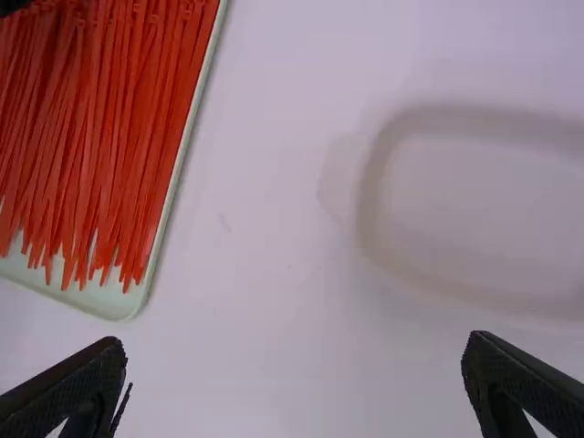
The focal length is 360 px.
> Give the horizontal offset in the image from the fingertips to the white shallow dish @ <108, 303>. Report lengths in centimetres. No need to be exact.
From here, 18 centimetres to the left.
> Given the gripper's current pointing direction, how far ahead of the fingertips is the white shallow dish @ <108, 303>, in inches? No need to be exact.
8 inches along the approach axis.
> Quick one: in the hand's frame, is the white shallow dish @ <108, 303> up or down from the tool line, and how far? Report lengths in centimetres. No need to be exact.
You'd move 15 centimetres down.
